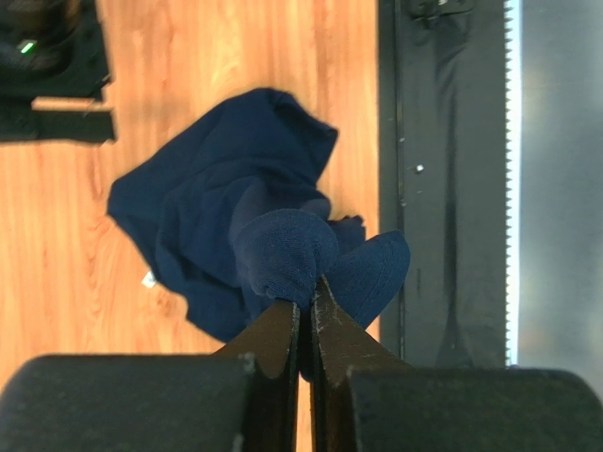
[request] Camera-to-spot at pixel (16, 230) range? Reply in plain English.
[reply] From the viewpoint of this photo, the spot at pixel (16, 230) is 0.556 metres away.
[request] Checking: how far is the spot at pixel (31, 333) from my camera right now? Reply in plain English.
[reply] In this image, the depth of the spot at pixel (31, 333) is roughly 0.563 metres.
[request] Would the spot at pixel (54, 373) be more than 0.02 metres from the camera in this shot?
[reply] yes
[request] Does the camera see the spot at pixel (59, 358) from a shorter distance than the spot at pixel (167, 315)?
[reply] yes
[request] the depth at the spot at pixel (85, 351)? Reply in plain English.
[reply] The spot at pixel (85, 351) sits 0.552 metres from the camera.
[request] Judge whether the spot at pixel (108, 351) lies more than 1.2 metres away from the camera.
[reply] no
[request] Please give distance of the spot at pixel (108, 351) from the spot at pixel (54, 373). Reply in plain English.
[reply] Going straight from the spot at pixel (108, 351) to the spot at pixel (54, 373) covers 0.588 metres.
